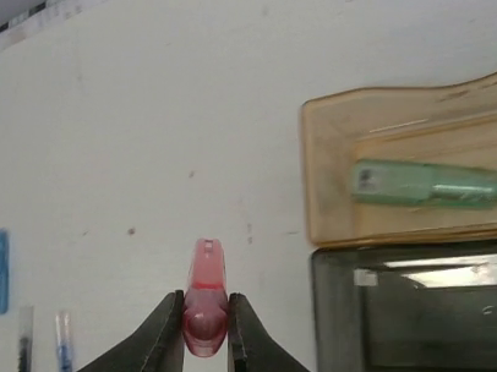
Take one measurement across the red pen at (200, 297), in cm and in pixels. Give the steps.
Actual span ≈ 1.2 cm
Opposite edges: (185, 297), (227, 297)
Span in pixels = 227 - 185 = 42 px
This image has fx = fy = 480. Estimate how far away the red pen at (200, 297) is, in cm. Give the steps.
Depth = focal length * actual span / span in pixels = 480 * 1.2 / 42 = 13.7 cm
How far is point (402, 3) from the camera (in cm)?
30.1
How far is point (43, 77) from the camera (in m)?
0.48
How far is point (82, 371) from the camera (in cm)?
8.6
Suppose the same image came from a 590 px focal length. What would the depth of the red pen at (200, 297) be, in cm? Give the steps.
Depth = focal length * actual span / span in pixels = 590 * 1.2 / 42 = 16.9 cm
